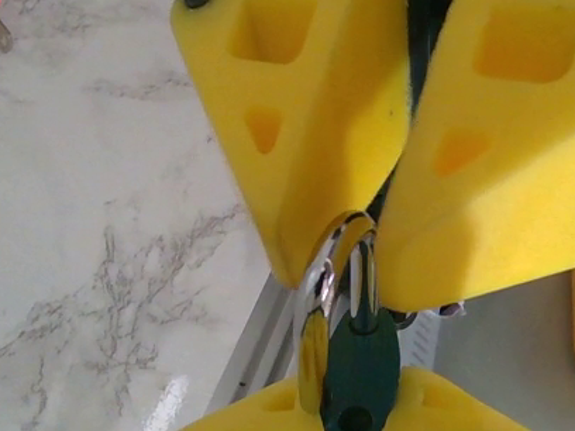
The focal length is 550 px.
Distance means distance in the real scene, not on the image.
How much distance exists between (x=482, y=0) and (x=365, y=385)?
52 mm

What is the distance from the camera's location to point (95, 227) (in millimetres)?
305

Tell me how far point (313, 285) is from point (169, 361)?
0.818 feet

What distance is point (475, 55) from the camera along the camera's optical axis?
0.197 feet

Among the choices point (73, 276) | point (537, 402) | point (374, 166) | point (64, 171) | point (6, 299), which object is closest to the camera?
point (374, 166)

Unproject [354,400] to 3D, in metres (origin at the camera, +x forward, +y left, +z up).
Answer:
(0.078, -0.010, -0.027)

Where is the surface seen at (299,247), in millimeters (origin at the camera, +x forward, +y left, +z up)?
(67, -2, -4)

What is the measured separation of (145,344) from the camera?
296 millimetres

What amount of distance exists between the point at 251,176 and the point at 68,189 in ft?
0.872

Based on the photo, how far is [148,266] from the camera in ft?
1.038

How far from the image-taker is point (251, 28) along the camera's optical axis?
7.8cm

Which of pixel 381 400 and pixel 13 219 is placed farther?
pixel 13 219

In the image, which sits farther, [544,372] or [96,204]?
[544,372]

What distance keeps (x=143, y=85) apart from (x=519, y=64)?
337mm

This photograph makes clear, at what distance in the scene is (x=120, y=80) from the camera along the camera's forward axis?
1.182ft

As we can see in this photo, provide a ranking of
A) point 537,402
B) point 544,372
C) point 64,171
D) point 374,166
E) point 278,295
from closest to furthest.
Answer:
point 374,166
point 64,171
point 278,295
point 537,402
point 544,372

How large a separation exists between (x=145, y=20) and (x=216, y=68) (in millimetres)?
355

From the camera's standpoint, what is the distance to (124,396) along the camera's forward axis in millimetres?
276

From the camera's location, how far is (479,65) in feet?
0.200

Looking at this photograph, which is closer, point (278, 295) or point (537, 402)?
point (278, 295)

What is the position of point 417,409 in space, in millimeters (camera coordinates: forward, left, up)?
(78, -19, -28)

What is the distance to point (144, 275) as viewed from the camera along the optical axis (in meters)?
0.312
